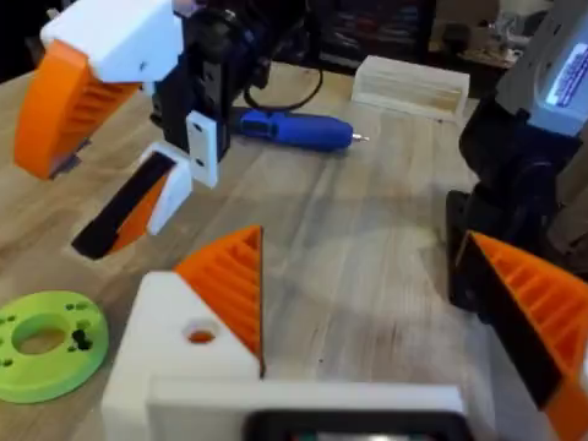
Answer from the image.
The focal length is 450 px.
blue screwdriver in frame - 1
camera depth of the point at (338, 135) - 24 inches
